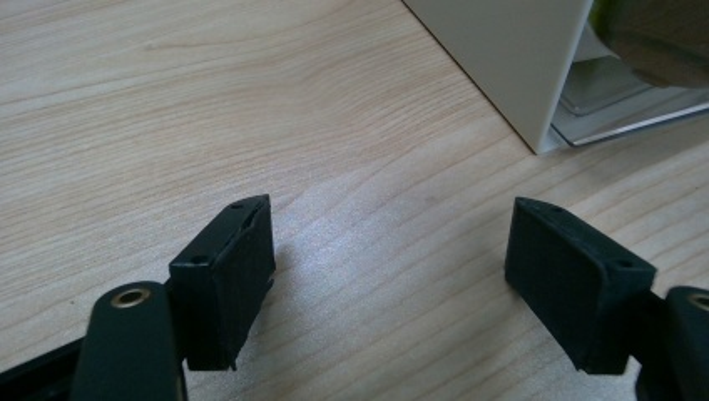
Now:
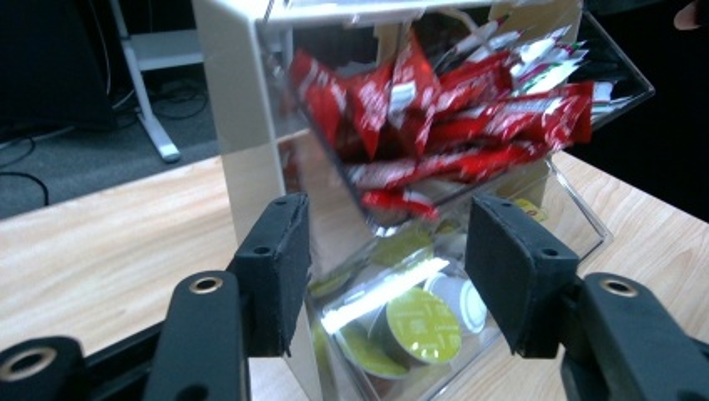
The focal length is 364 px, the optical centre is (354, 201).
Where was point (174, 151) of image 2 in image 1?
out of view
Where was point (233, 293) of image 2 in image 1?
on the gripper
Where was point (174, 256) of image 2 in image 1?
out of view
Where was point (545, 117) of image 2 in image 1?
out of view
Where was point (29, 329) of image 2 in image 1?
out of view
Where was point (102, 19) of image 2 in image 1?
out of view
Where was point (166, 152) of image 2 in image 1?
out of view
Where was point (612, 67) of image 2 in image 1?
out of view
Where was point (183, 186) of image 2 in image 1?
out of view
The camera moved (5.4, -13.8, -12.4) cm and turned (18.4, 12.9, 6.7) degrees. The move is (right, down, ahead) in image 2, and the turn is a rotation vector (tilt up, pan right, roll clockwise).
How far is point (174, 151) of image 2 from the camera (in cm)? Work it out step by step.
Same point in image 1: out of view, so can't triangulate
Estimated depth ~ 151.6 cm
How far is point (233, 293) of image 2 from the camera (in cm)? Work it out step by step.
Same point in image 1: it moves with the camera, so can't triangulate
Estimated depth ~ 6.4 cm
